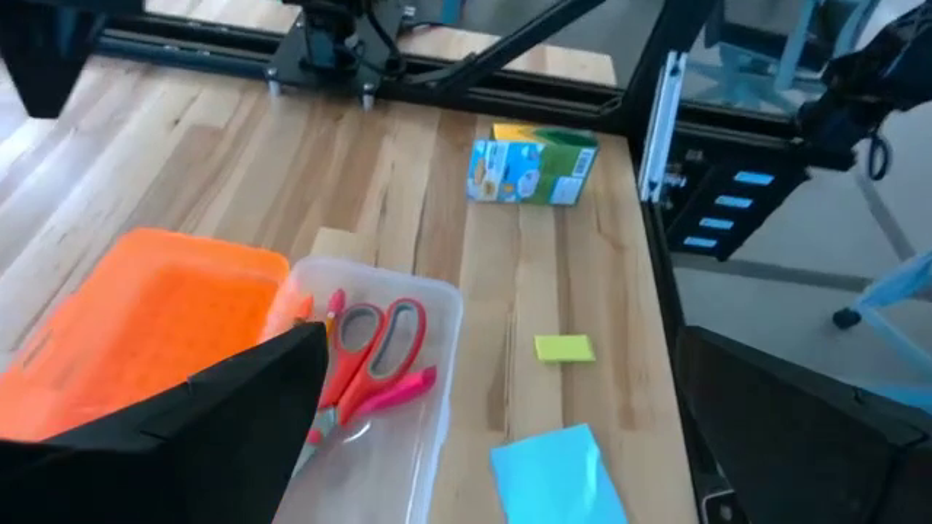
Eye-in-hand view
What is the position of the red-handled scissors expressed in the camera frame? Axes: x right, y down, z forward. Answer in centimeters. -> -7.5, 5.3, 35.9
